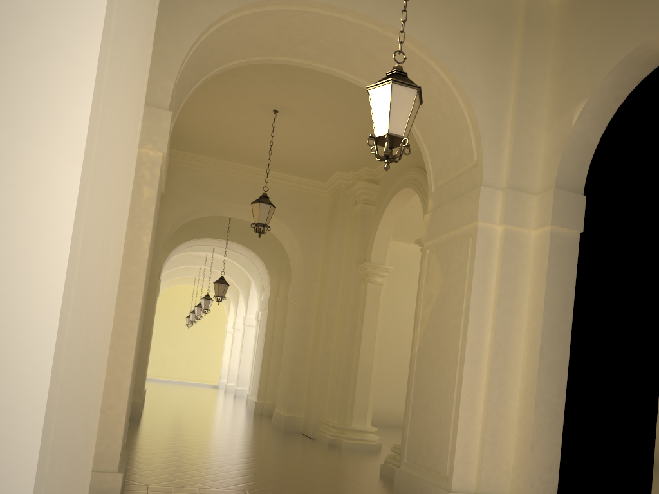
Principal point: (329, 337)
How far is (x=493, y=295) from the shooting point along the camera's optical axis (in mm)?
6668

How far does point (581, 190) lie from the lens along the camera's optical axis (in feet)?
21.6

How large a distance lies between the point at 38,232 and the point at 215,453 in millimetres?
8997

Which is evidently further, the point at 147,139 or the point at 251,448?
the point at 251,448

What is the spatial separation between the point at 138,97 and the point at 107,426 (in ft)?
12.7

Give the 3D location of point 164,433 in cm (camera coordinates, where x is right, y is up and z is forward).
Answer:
(-340, -199, 1162)

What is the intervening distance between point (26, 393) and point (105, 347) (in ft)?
3.90

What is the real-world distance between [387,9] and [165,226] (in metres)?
8.83

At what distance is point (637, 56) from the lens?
5690 mm

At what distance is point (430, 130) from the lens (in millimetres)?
7605

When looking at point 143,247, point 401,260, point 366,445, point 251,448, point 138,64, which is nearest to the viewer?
point 138,64

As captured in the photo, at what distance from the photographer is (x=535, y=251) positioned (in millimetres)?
6682

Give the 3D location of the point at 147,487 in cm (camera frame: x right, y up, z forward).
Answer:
(-218, -180, 672)

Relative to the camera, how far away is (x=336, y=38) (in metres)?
6.81

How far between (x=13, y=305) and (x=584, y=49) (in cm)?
700

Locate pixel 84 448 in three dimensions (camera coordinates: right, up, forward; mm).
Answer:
(-885, -402, 2036)

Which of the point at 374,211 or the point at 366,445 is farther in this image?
the point at 374,211

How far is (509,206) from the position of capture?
6.61 metres

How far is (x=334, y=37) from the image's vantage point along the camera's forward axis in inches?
268

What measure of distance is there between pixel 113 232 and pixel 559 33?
680cm

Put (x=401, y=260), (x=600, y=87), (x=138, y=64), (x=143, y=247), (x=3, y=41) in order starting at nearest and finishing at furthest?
(x=3, y=41) → (x=138, y=64) → (x=143, y=247) → (x=600, y=87) → (x=401, y=260)

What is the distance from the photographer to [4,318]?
1142 millimetres

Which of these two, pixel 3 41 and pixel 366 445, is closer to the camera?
pixel 3 41
